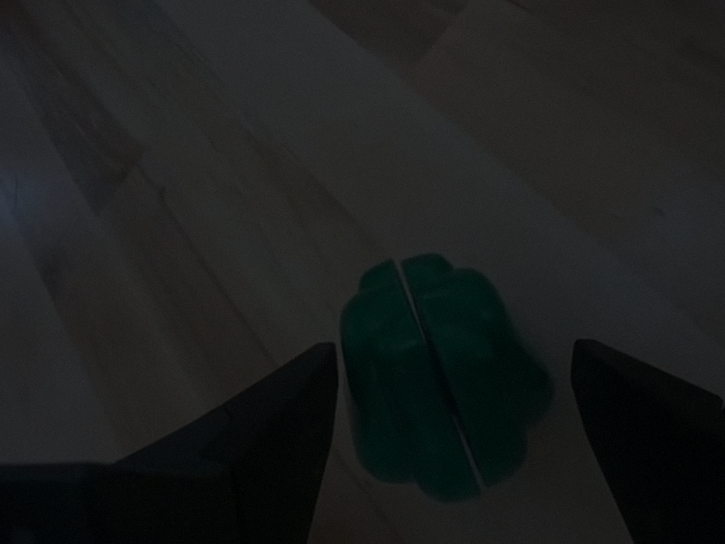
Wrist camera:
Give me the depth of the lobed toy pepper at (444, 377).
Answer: 3.6 inches
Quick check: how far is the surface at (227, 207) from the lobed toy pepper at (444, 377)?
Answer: 5.1 inches
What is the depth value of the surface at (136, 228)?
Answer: 8.6 inches
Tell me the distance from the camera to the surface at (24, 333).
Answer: 9.7 inches
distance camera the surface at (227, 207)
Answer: 7.6 inches
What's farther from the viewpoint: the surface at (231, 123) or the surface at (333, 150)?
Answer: the surface at (231, 123)
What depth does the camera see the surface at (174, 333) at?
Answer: 7.8 inches
